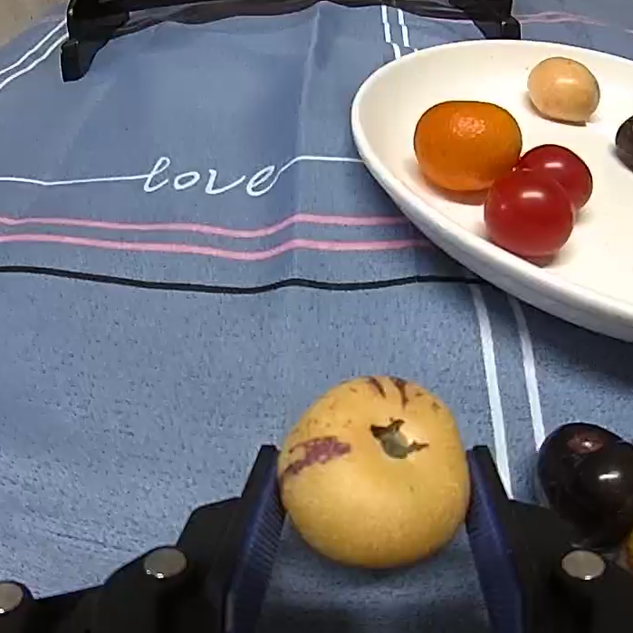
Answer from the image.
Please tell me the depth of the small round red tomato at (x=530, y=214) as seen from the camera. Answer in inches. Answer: 7.3 inches
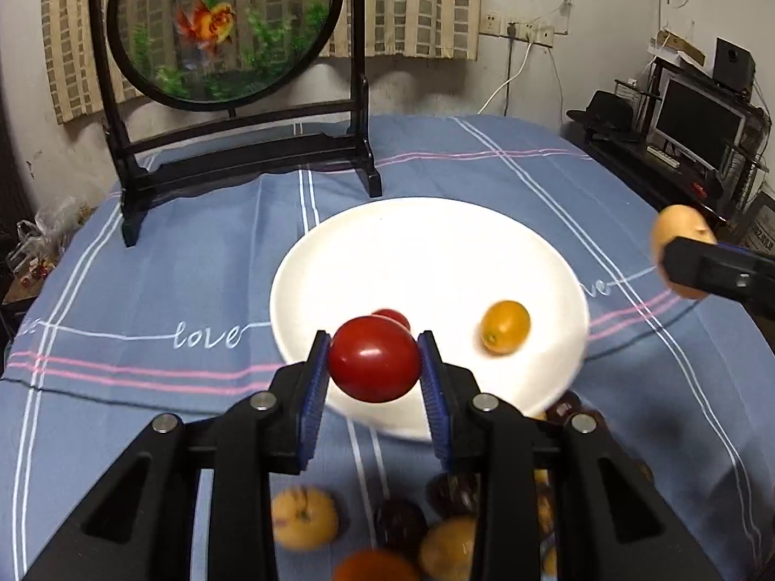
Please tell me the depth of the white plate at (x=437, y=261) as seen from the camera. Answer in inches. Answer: 12.4 inches
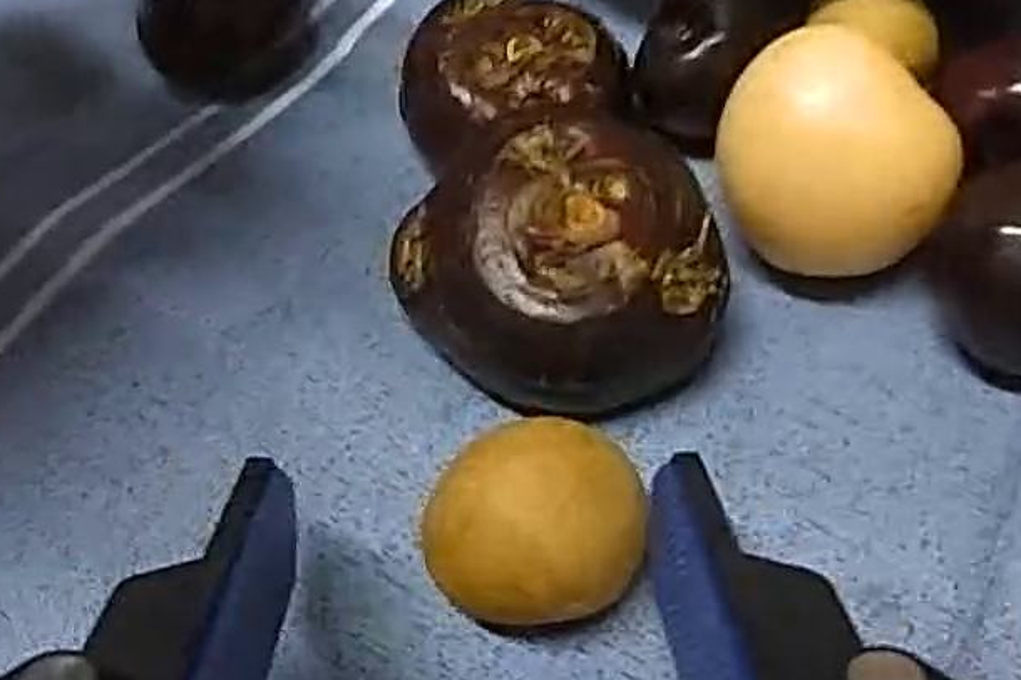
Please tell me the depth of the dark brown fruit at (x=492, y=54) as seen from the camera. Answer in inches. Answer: 6.9 inches
